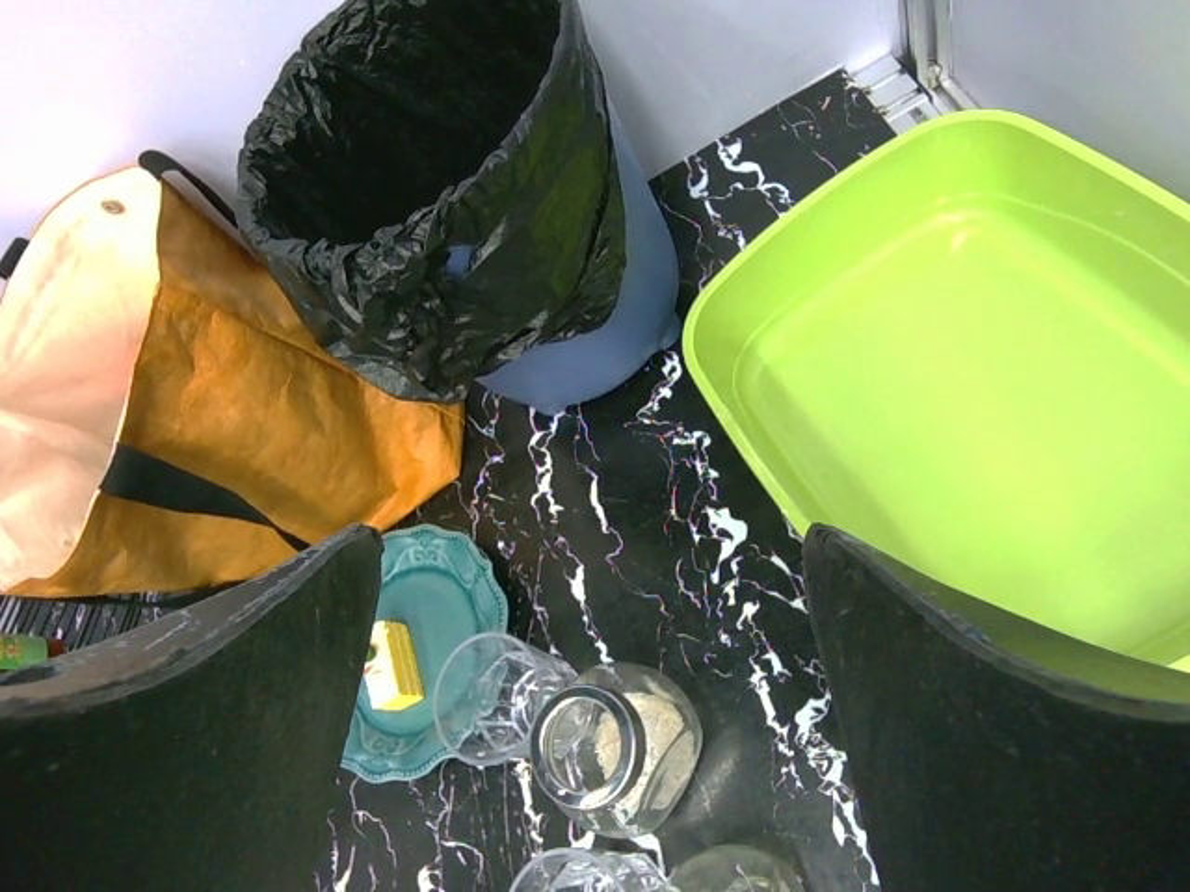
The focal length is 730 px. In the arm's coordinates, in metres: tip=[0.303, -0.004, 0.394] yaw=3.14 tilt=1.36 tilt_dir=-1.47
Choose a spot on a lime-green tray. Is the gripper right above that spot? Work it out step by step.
Lime-green tray: pixel (939, 361)
Where the gripper would land: (866, 727)
Offset right in the image ≈ 0.092 m
Offset up in the image ≈ 0.239 m
Image right, in the arm's axes = (cos(yaw), sin(yaw)) = (cos(3.14), sin(3.14)) = (-1.000, 0.002)
Image up, in the arm's axes = (-sin(yaw), cos(yaw)) = (-0.002, -1.000)
Move = offset right * image right + offset up * image up = 0.092 * (-1.000, 0.002) + 0.239 * (-0.002, -1.000) = (-0.092, -0.239) m
Target = tip + move = (0.303, -0.004) + (-0.092, -0.239) = (0.211, -0.243) m
Length of the move = sqrt((-0.092)^2 + (-0.239)^2) = 0.256 m
Lined up (within 0.02 m)? 0.256 >= 0.02, so no
